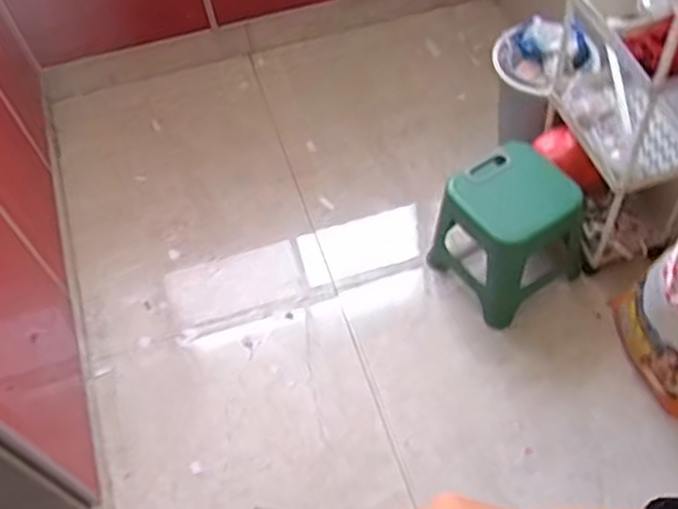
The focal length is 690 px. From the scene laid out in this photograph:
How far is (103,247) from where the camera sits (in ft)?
5.83

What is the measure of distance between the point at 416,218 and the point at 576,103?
463 mm

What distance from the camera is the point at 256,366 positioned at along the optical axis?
1.55m

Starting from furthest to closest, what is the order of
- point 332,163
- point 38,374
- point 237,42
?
point 237,42, point 332,163, point 38,374

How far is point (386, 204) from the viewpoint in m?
1.81

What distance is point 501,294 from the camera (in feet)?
5.00

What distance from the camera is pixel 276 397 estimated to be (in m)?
1.50

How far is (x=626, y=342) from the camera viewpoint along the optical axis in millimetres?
1439

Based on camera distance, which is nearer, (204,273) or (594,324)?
(594,324)

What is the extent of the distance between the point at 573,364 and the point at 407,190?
0.63 m

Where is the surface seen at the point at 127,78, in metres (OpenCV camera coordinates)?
(-0.585, -0.473, 2.161)

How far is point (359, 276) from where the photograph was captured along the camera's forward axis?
166.6cm

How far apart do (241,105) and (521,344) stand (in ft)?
3.55

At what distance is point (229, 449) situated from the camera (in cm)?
143.1

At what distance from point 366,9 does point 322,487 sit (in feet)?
5.26

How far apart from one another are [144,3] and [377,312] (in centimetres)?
114.3

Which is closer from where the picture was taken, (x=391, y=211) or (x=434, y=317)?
(x=434, y=317)

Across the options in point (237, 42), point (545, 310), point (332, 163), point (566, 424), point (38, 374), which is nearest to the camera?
point (566, 424)

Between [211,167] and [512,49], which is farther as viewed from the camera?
[211,167]

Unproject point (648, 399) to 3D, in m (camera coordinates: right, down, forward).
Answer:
(0.667, 0.308, 1.388)

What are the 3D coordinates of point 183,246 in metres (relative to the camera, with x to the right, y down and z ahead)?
(-0.375, -0.006, 1.783)

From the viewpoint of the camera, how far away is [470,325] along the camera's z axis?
1.55 m

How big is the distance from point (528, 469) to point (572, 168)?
0.66 m
